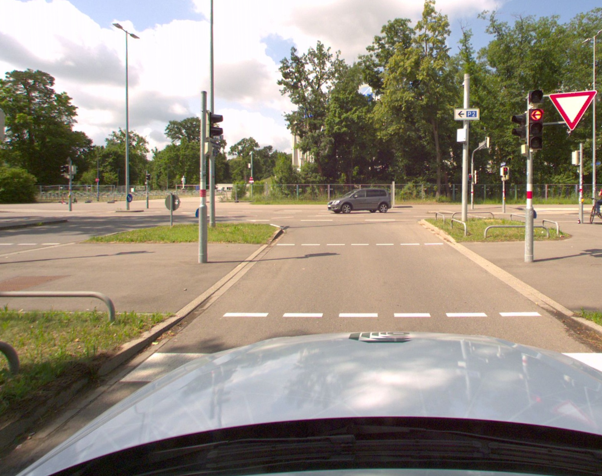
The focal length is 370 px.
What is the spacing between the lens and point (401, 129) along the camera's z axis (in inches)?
1360

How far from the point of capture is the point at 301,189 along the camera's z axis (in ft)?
137

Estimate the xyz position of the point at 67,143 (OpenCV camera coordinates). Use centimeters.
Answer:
(-3893, -1660, 7169)

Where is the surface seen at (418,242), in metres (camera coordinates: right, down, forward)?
(3.36, 0.17, 10.12)

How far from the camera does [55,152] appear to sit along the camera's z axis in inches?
2834

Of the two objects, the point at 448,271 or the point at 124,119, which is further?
the point at 124,119

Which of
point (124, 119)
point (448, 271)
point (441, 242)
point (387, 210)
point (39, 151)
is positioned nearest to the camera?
point (448, 271)

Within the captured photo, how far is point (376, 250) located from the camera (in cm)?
913

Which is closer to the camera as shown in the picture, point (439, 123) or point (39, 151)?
point (439, 123)

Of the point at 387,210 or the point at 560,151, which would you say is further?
the point at 560,151

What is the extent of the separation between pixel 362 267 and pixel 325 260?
1038mm

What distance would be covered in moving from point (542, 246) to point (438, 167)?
3028cm

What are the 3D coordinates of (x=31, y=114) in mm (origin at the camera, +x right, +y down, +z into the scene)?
(-42643, -20406, 68360)

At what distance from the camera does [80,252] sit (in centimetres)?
1036

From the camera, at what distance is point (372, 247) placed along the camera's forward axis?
967cm

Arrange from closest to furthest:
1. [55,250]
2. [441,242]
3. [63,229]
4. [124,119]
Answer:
1. [441,242]
2. [55,250]
3. [63,229]
4. [124,119]

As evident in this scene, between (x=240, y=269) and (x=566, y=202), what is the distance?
38.8 metres

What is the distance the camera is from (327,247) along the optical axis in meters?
9.90

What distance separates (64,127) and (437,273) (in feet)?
289

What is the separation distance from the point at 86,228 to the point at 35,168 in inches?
2712

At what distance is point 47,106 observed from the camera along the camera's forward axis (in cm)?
6988

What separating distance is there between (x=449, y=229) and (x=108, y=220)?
1584cm

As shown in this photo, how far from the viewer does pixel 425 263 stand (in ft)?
24.2
